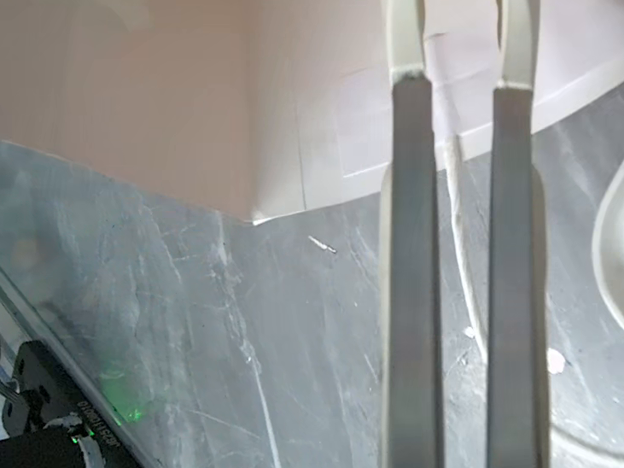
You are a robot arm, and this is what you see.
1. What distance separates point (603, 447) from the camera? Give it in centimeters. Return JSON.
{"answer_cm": 19.3}
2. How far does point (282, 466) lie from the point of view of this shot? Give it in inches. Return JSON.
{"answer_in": 12.3}
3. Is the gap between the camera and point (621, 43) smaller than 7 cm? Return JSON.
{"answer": false}
